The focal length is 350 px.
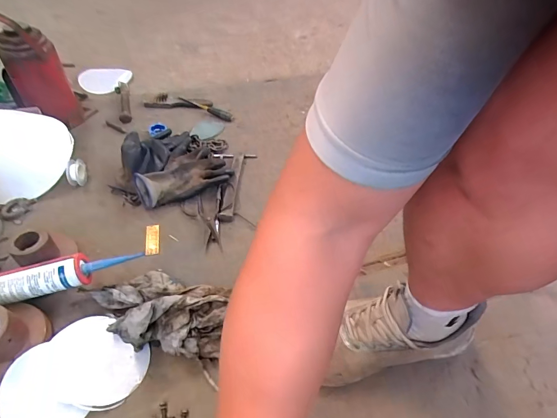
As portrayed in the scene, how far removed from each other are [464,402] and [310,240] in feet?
1.65

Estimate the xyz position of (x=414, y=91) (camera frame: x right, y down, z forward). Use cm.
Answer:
(6.6, -5.7, 16.7)

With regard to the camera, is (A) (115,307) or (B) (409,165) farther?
(A) (115,307)

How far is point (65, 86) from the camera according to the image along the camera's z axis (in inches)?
37.65

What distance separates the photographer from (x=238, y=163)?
0.90 metres

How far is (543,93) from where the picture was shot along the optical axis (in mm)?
162

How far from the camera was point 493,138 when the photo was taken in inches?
7.46

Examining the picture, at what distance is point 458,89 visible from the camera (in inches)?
6.43

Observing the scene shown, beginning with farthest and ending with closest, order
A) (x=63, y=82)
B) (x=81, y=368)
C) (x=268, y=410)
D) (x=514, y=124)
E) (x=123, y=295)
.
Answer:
(x=63, y=82) → (x=123, y=295) → (x=81, y=368) → (x=268, y=410) → (x=514, y=124)

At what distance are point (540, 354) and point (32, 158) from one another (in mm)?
1111

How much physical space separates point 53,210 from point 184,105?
0.54m

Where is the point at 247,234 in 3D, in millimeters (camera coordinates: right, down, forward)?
(-68, 56, 755)

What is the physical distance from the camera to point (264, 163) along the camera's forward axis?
3.043 feet

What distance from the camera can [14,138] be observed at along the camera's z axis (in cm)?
81.0

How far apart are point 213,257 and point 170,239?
0.11 meters

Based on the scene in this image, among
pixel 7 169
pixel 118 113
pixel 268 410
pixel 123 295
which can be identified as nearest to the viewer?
pixel 268 410

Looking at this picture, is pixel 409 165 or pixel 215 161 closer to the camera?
pixel 409 165

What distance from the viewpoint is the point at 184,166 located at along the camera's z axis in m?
0.82

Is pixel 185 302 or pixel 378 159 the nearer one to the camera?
pixel 378 159

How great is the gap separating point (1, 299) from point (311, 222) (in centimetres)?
58.2

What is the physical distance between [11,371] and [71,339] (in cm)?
8.6

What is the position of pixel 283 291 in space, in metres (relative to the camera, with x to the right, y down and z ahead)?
(0.004, 0.056, 0.236)

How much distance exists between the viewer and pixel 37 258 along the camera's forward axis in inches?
24.20
